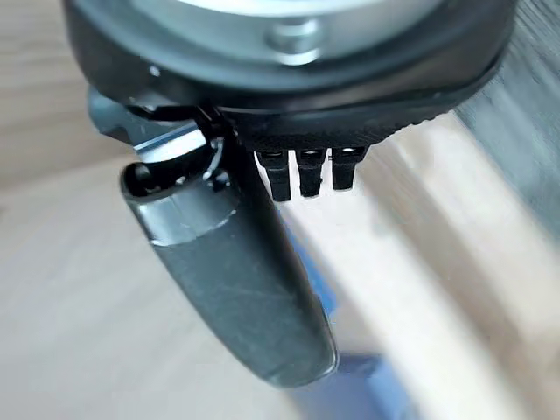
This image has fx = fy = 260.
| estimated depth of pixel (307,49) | 4 cm |
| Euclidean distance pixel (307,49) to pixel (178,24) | 2 cm |
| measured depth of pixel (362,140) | 7 cm |
